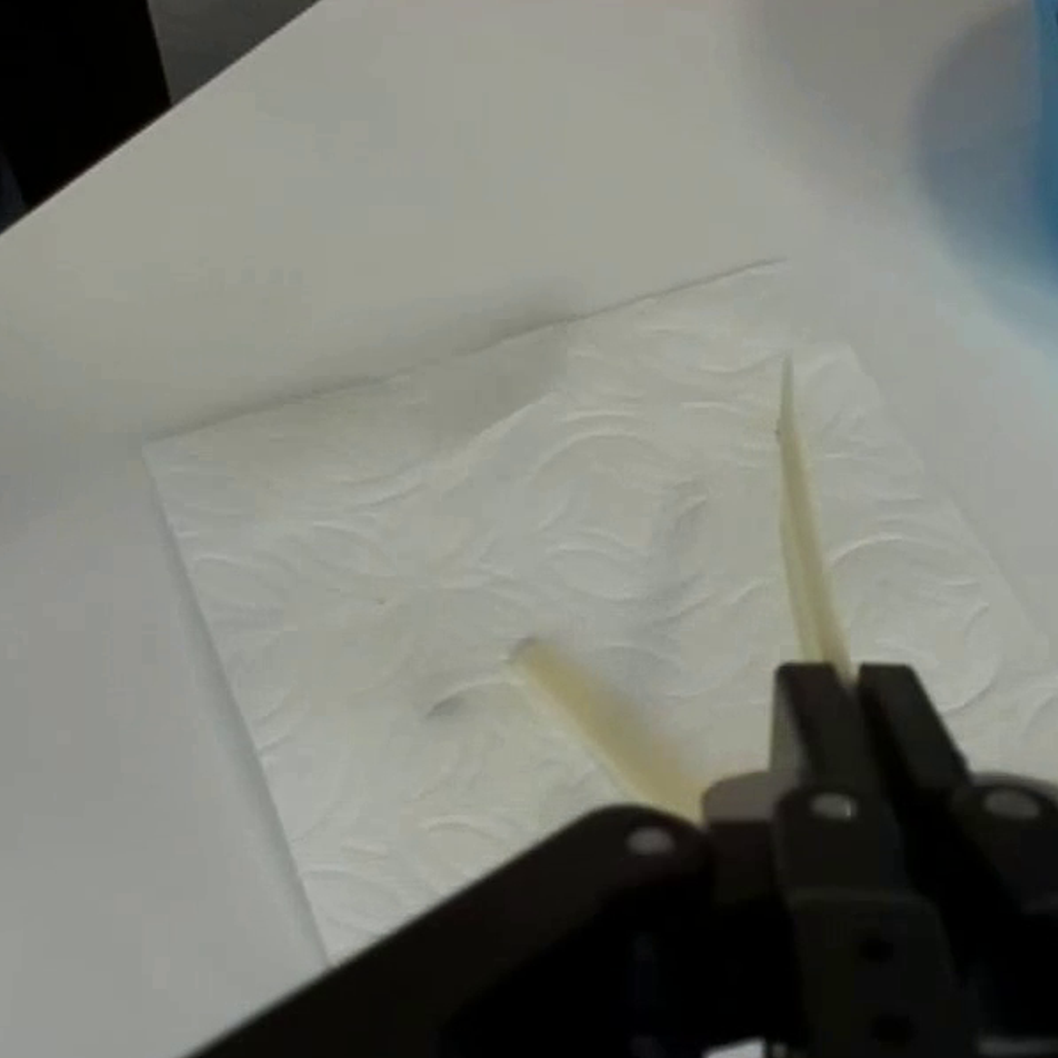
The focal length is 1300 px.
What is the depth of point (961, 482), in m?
0.33
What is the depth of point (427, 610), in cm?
29.7
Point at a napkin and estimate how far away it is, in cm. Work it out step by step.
Position in the image: (381, 583)
Edge pixels: (248, 736), (972, 531)
Size in pixels = √((972 − 248)² + (736 − 531)²) = 752 px
Actual size ≈ 18.0 cm
Depth = focal length × actual size / size in pixels = 1300 × 18.0 / 752 = 31.1 cm
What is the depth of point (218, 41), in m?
1.22
